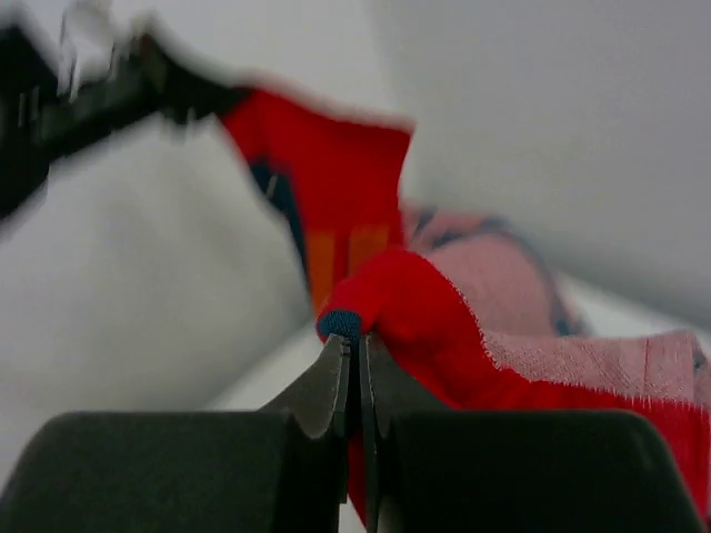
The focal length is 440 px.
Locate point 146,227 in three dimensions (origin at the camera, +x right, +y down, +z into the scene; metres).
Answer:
(-0.350, -0.069, 0.708)

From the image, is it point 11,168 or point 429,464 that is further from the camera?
point 11,168

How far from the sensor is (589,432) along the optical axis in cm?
3.3

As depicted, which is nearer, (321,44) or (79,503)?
(79,503)

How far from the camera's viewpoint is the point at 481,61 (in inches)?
25.52

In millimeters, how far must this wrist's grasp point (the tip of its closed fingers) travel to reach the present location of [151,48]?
363

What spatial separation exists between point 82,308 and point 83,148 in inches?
16.54

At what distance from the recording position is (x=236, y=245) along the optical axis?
796mm

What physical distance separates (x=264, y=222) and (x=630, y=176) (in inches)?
23.09

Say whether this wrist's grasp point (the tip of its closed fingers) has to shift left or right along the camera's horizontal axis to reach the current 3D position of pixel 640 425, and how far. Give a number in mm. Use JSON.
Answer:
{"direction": "right", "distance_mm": 24}

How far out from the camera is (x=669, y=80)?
47.1 cm

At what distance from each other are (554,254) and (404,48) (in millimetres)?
445

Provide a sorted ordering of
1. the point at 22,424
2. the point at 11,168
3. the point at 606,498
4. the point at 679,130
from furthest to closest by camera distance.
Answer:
1. the point at 22,424
2. the point at 679,130
3. the point at 11,168
4. the point at 606,498

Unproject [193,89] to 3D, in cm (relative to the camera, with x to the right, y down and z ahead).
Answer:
(-15.7, -16.9, 40.7)

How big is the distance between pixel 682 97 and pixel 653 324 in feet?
1.029

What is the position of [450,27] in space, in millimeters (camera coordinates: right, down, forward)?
(135, -366, 655)

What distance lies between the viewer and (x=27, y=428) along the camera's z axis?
70.6cm

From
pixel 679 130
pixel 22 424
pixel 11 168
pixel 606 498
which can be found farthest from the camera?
pixel 22 424

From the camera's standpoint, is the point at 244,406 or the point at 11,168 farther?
the point at 244,406

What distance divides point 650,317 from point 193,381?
0.789 metres

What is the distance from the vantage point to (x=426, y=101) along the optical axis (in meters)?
0.793

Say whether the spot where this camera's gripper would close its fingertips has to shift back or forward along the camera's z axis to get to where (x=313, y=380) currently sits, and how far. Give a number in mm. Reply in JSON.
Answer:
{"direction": "back", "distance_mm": 52}

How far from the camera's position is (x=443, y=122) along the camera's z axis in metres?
0.791

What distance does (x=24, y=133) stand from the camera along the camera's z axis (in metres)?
0.340

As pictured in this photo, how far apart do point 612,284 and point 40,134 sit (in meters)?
0.763

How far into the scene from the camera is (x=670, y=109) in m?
0.487

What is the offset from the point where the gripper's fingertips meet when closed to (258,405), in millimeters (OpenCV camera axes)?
(-175, 212, 604)
